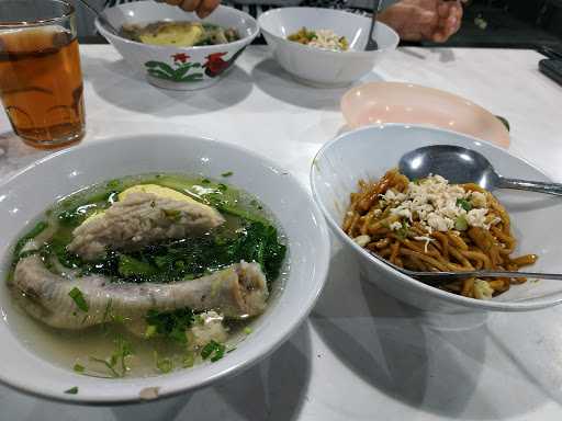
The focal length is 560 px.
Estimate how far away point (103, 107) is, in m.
0.520
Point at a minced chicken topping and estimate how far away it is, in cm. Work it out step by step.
Pixel: (439, 206)
Opposite edges: (381, 198), (498, 218)
Size in the image = √((498 - 381)² + (218 - 198)²) = 119 px
Real size ≈ 7.8 cm
Depth = focal length · real size / size in the image = 560 · 7.8 / 119 = 36.7 cm
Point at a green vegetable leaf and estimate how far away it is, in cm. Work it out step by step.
Pixel: (116, 359)
Opposite edges: (109, 371), (127, 342)
Size in the image = √((127 - 109)² + (371 - 342)²) = 34 px
Real size ≈ 1.7 cm
Depth = focal length · real size / size in the image = 560 · 1.7 / 34 = 28.0 cm
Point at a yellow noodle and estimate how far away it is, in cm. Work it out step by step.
Pixel: (441, 242)
Opposite edges: (349, 209), (534, 262)
Size in the image = √((534 - 349)² + (262 - 209)²) = 192 px
Real size ≈ 12.2 cm
Depth = focal length · real size / size in the image = 560 · 12.2 / 192 = 35.6 cm
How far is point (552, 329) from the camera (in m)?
0.345
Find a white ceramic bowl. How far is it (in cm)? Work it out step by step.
Pixel: (178, 57)
Opposite edges: (98, 30), (242, 52)
Size in the image = √((242 - 98)² + (52 - 30)²) = 146 px
Real size ≈ 13.8 cm
Depth = focal length · real size / size in the image = 560 · 13.8 / 146 = 52.9 cm
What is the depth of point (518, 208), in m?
0.387
